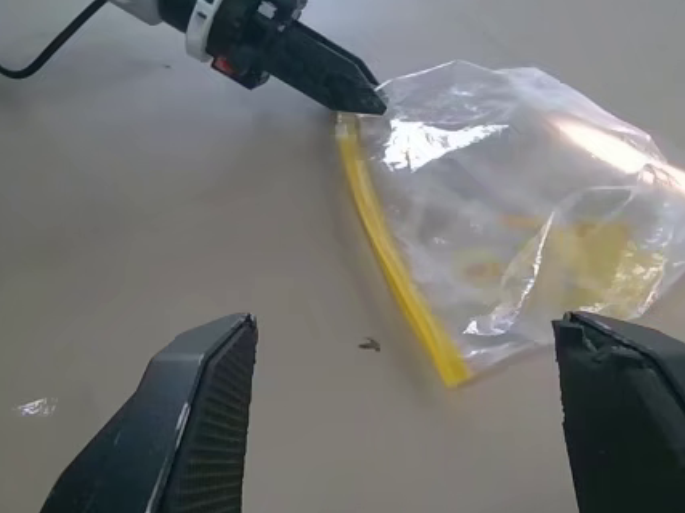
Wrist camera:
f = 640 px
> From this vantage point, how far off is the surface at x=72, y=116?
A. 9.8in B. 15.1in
B
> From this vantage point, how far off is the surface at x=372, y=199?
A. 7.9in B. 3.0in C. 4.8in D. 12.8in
D
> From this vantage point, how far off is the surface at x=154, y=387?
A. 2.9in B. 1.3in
A
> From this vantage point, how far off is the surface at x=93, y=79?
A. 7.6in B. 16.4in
B
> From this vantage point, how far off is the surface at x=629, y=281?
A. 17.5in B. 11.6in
B
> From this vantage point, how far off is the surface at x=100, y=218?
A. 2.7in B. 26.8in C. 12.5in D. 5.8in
C
